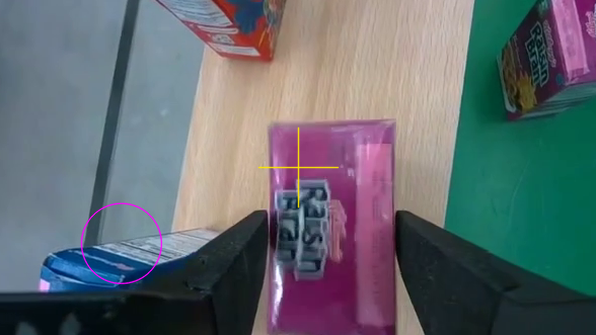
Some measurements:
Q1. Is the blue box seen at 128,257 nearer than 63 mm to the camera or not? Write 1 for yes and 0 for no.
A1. 0

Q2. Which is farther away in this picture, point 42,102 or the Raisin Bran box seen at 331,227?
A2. Point 42,102

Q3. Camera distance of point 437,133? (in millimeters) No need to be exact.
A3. 211 mm

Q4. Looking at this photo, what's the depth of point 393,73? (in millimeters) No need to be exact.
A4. 222 mm

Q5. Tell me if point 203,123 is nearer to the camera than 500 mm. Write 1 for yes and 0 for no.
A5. 1

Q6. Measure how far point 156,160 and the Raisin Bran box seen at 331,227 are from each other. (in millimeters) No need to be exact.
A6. 1425 mm

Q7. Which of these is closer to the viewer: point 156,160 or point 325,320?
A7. Point 325,320

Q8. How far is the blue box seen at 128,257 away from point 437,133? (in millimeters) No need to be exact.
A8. 189 mm

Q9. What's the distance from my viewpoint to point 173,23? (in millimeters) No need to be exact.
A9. 1420 mm

